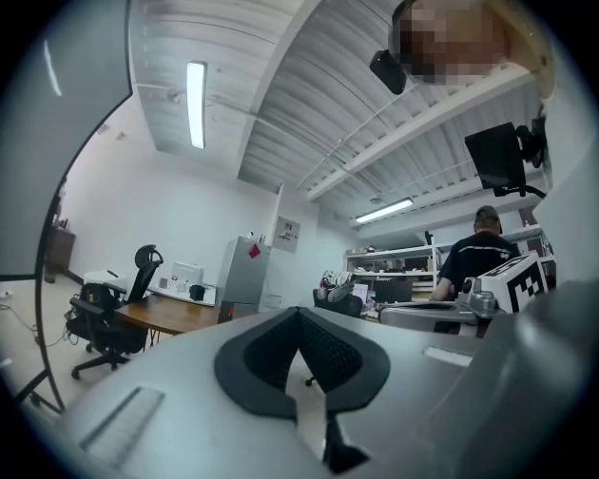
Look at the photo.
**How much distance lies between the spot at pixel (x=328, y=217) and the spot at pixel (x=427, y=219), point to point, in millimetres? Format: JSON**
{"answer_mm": 2394}

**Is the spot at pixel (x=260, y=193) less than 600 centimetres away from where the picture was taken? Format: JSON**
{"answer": true}

